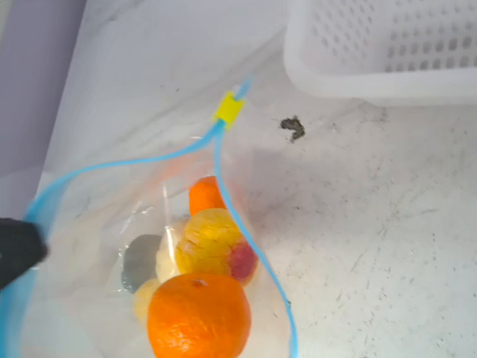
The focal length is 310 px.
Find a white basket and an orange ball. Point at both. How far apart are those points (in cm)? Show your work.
White basket: pixel (428, 19), depth ≈ 26.7 cm
Orange ball: pixel (198, 310), depth ≈ 17.9 cm
Offset across the image ≈ 27.5 cm
Depth offset = 26.7 - 17.9 = 8.8 cm
Total distance = √(offset across the image² + depth offset²) = √(27.5² + 8.8²) = 28.9 cm
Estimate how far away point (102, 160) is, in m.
0.502
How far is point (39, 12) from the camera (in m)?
0.600
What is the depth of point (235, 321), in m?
0.186
